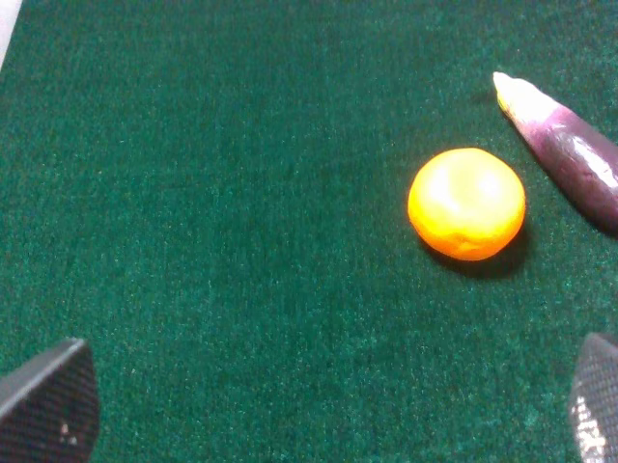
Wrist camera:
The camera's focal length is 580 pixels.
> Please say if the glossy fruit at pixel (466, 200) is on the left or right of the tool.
right
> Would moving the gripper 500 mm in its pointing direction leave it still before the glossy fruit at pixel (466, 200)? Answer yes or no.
no
